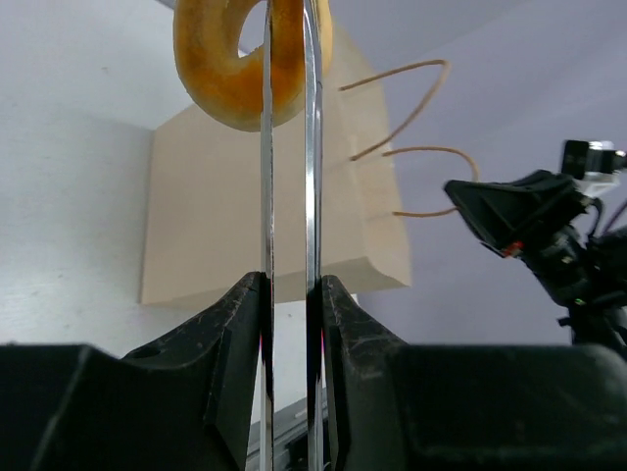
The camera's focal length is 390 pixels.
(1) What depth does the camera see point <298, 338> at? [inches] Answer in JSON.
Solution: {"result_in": 29.1}
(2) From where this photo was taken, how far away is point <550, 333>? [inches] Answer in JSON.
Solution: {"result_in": 30.5}
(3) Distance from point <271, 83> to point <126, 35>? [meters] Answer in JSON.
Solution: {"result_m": 0.551}
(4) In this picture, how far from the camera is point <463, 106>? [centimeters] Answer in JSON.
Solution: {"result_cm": 87.1}
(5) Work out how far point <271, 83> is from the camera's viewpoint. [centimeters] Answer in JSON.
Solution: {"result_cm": 15.0}
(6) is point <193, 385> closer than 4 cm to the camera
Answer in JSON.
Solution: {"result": false}
